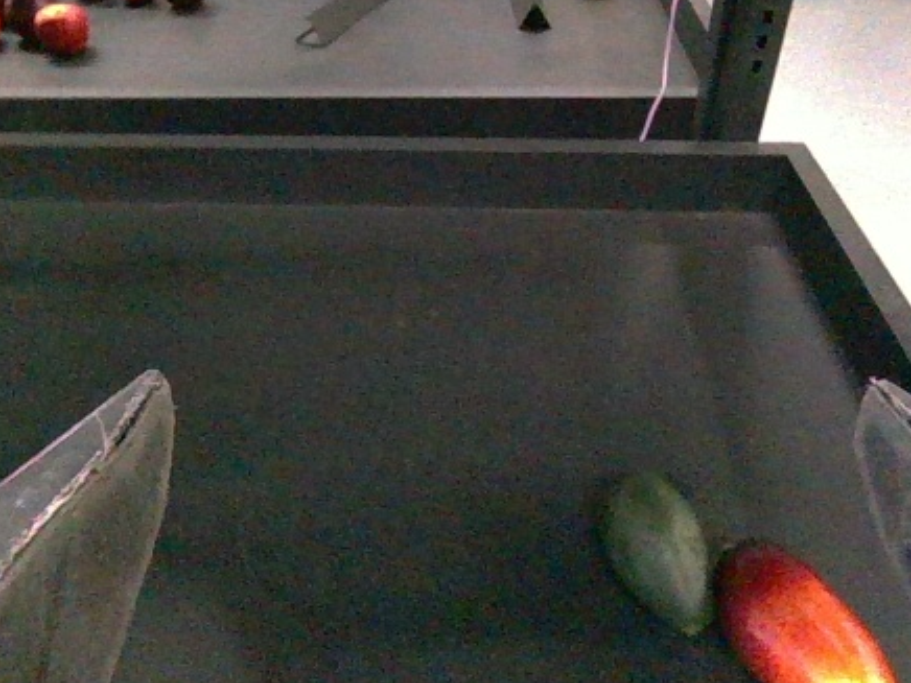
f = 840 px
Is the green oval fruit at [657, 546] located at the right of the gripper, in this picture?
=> Yes
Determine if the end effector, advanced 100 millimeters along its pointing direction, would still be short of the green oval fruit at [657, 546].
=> Yes
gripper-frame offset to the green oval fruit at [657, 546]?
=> Right 114 millimeters; down 336 millimeters; forward 247 millimeters
